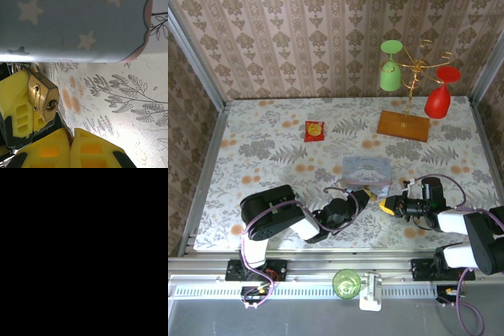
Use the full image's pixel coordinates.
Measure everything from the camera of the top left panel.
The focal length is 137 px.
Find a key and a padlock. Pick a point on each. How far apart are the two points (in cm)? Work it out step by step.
Key: pixel (68, 131), depth ≈ 8.4 cm
Padlock: pixel (42, 101), depth ≈ 10.0 cm
Offset in the image plane ≈ 2.5 cm
Depth offset = 10.0 - 8.4 = 1.6 cm
Straight-line distance = √(offset in the image plane² + depth offset²) = √(2.5² + 1.6²) = 3.0 cm
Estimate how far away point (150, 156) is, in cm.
9.7
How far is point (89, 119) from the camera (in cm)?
18.2
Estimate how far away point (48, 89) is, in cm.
9.5
